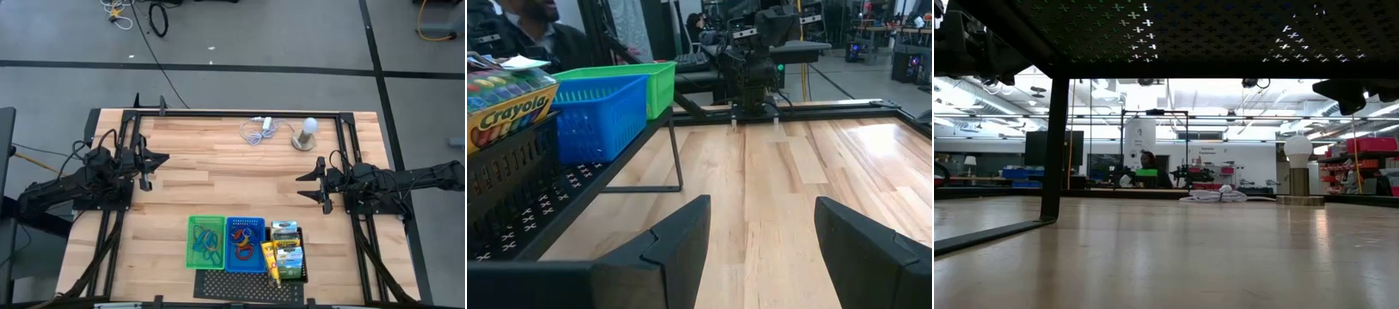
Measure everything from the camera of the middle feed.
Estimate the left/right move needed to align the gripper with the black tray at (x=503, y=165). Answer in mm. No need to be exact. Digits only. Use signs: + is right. -145
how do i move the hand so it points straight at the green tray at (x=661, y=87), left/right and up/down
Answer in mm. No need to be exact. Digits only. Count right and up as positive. (-110, +15)
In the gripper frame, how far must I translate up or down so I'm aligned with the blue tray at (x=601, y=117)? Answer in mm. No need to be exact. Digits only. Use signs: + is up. +9
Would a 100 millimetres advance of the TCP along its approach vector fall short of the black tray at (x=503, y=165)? No
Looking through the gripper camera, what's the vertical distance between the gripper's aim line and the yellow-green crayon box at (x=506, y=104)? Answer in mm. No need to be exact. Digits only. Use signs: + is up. +32
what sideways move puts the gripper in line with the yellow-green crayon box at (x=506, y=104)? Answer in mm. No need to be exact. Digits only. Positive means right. -129
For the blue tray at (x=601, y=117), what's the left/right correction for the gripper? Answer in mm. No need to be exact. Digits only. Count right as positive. -119
